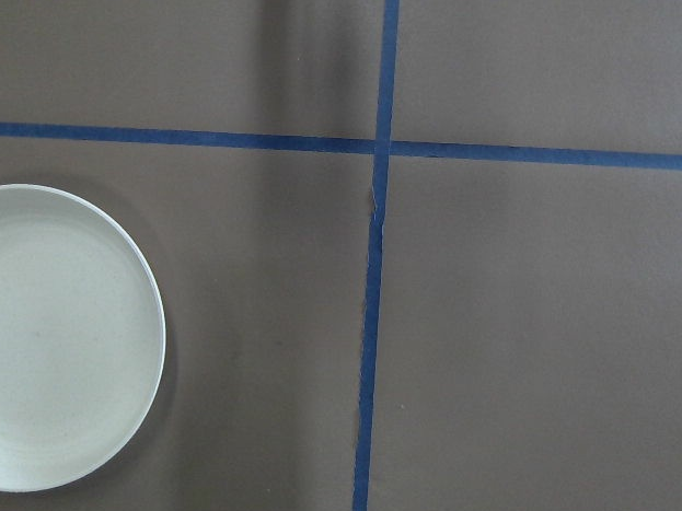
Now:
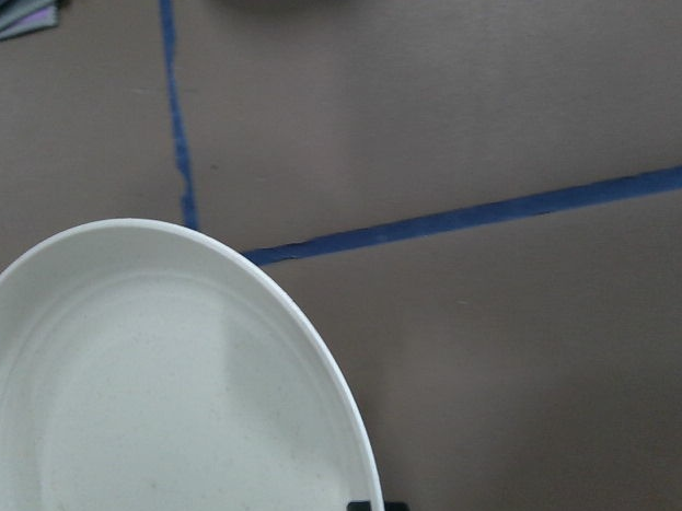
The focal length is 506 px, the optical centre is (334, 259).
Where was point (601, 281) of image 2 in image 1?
[105, 190]
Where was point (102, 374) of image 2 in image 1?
out of view
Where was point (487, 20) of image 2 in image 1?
out of view
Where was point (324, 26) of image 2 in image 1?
out of view
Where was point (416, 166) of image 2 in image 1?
[12, 86]
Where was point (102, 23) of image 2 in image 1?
out of view
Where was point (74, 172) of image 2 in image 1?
out of view
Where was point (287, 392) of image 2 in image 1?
out of view
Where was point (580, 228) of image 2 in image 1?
[101, 154]
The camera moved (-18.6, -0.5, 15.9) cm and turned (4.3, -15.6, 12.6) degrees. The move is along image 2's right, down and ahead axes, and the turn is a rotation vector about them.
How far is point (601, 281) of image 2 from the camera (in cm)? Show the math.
Same point in image 1: (105, 190)
Lens distortion: small
Without the rotation = (105, 190) rotated by (-4.3, 15.6, -12.6) degrees = (251, 265)
Shift in x = 251 - 601 = -350 px
Pixels from centre = 251 - 334 = -83 px
Depth = (focal length * move right - pixels from centre * move ahead) / shift = (506 * (-18.6) - (-83) * 15.9) / (-350) = (-9411.6 - (-1319.7)) / (-350) = -8091.9 / (-350) = 23.1 cm
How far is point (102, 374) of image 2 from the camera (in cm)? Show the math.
Same point in image 1: out of view, so can't triangulate
Depth ≈ 22.0 cm
